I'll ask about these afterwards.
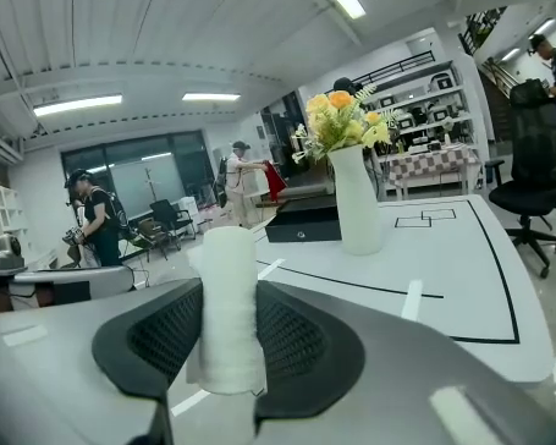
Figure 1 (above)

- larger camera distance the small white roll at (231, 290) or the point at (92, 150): the point at (92, 150)
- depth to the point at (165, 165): 3.8 m
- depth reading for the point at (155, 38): 1.2 m
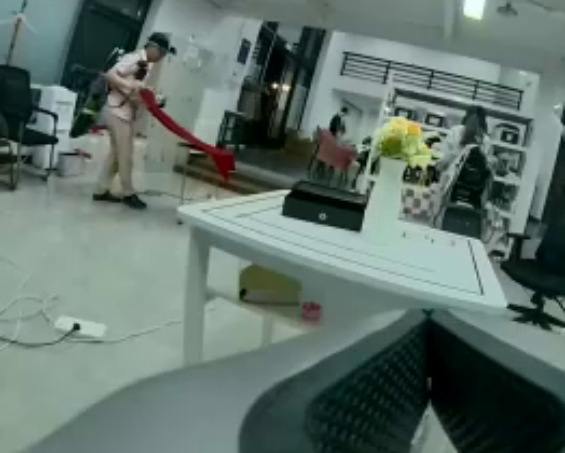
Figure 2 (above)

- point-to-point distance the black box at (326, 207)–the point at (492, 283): 0.5 m
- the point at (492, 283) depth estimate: 0.7 m
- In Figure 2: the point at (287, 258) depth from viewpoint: 0.7 m
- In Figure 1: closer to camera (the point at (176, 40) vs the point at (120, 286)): the point at (120, 286)
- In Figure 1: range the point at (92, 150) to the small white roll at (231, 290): 4.9 m
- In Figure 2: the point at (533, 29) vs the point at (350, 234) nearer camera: the point at (350, 234)
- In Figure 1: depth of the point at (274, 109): 5.3 m
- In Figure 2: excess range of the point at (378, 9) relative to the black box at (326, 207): 2.7 m
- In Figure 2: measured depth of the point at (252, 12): 4.7 m
